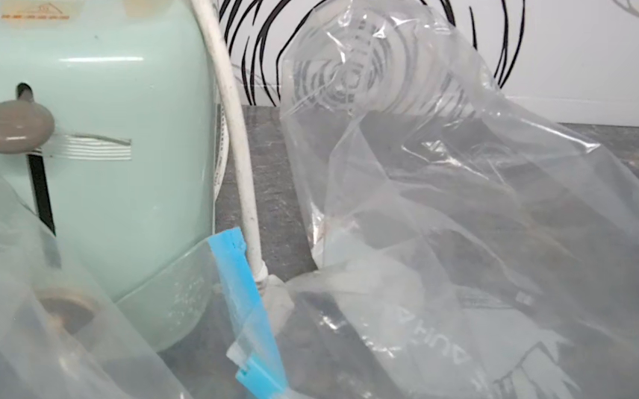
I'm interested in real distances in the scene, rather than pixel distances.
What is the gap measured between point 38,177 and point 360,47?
212mm

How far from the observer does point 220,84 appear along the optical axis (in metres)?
0.188

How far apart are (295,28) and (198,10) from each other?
0.320 metres

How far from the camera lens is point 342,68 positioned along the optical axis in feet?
1.036

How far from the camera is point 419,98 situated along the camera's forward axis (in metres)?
0.310

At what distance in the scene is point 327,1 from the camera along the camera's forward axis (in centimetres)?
47.7

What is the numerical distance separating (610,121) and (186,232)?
520 millimetres

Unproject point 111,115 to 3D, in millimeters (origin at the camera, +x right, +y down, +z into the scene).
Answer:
(-71, -27, 161)

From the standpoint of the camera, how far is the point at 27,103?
141 mm

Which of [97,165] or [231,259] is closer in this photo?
[97,165]

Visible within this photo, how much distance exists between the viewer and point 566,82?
0.568 meters

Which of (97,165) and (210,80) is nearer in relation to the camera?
(97,165)

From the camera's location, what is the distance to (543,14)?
0.526 m

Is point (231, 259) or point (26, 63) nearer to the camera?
point (26, 63)

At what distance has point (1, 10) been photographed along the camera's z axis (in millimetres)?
156

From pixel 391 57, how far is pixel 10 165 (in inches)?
9.03

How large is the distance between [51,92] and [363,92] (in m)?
0.203

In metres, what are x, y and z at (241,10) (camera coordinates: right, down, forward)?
(-0.074, -0.166, 0.464)

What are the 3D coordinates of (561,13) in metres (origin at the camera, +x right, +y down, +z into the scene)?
(0.206, -0.159, 0.528)

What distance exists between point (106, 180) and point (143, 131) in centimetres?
2.2

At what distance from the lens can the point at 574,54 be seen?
0.553 metres
